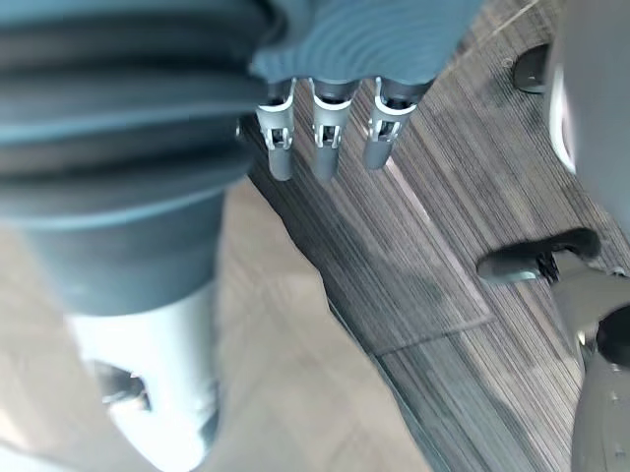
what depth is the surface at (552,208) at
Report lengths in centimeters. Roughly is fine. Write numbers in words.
Fifty-two centimetres.

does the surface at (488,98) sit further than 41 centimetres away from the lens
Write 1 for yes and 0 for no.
1

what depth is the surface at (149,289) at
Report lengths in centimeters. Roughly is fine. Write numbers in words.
Seven centimetres.

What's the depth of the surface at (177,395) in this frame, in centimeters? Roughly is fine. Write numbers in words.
Eleven centimetres.

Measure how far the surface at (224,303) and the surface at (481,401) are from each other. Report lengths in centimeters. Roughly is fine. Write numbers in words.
Sixty-five centimetres.

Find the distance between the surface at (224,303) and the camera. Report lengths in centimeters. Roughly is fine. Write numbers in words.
Forty centimetres.

